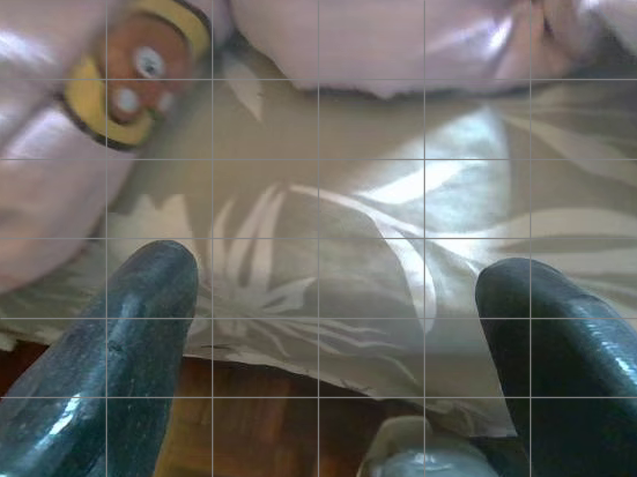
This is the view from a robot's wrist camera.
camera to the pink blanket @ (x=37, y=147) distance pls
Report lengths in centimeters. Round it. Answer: ~19 cm.
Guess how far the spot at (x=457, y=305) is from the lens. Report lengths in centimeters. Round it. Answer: ~24 cm.
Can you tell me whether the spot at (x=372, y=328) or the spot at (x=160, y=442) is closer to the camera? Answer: The spot at (x=160, y=442).
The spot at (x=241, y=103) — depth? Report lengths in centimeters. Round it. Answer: ~24 cm.
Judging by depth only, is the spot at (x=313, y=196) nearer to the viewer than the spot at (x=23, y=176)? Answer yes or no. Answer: No.
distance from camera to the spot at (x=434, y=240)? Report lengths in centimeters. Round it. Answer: ~23 cm.
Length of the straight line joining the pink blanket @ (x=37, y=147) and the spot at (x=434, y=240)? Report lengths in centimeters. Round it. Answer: ~18 cm.
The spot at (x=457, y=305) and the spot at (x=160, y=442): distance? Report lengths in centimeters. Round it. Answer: ~19 cm.
